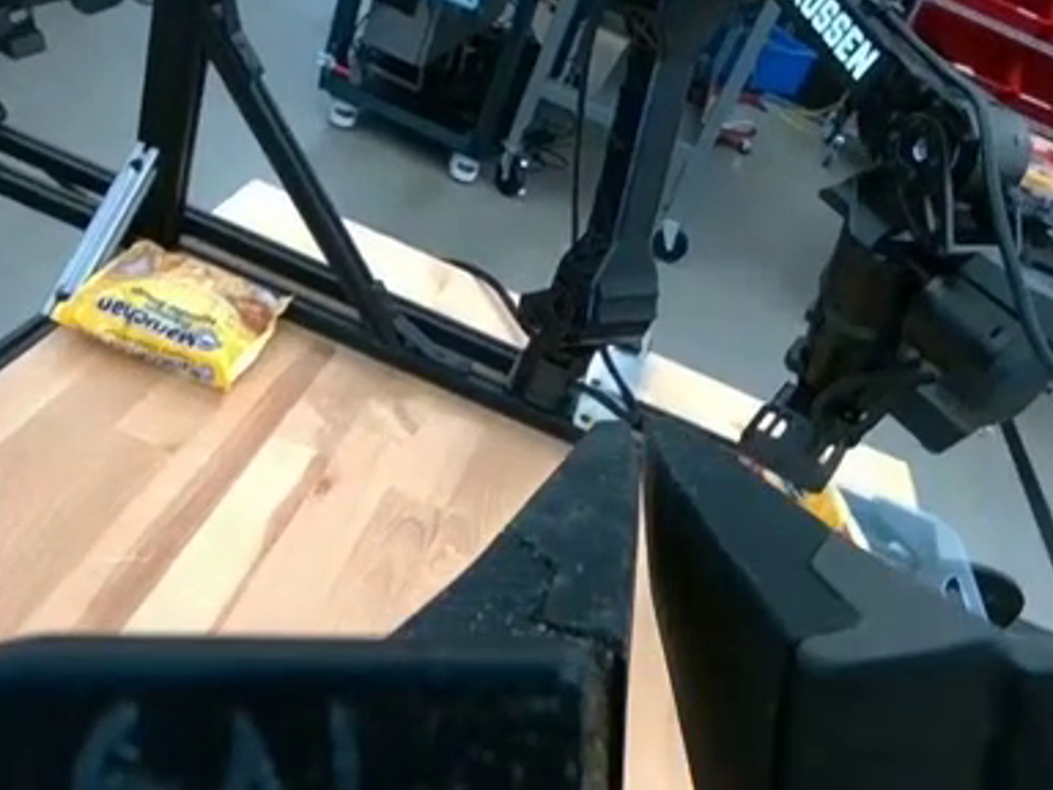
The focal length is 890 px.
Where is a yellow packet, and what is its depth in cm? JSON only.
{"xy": [168, 308], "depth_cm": 67.2}
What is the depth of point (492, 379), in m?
0.773
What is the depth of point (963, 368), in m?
0.452
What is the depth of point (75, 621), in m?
0.491
